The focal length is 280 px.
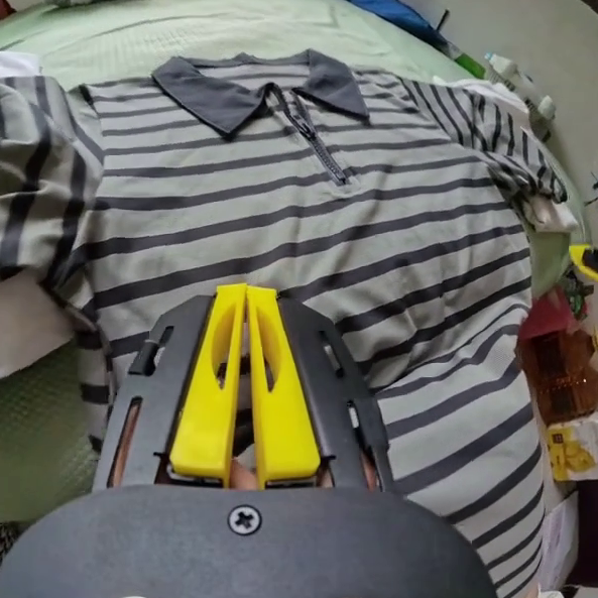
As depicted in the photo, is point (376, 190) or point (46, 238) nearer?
point (46, 238)

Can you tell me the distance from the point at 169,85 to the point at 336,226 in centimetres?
29.5

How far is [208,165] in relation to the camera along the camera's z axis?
0.858ft

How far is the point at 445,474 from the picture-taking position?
168mm

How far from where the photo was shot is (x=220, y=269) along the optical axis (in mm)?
221

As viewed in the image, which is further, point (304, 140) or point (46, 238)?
point (304, 140)

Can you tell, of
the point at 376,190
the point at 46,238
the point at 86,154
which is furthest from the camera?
the point at 376,190

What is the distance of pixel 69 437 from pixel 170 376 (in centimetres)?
17.8

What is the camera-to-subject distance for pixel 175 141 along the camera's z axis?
260 millimetres

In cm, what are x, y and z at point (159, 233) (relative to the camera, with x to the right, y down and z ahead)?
(-11.7, -5.7, 21.7)

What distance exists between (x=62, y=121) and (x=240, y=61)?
29.3cm

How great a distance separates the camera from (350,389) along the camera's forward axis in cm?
8.5

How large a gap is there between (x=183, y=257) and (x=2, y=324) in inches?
5.70

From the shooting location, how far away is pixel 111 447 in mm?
55

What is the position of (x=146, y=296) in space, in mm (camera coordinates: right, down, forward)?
(-116, -2, 195)

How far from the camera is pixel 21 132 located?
0.399 feet

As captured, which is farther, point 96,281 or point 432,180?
point 432,180

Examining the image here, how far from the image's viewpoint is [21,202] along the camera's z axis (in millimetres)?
120

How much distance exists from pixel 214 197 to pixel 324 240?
0.111m

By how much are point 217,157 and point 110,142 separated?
120 millimetres

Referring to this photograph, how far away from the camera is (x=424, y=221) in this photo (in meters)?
0.309

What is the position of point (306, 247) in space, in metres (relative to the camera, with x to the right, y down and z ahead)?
(0.007, -0.046, 0.252)

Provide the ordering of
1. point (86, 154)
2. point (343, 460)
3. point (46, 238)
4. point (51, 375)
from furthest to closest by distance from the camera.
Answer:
point (86, 154) > point (51, 375) > point (46, 238) > point (343, 460)
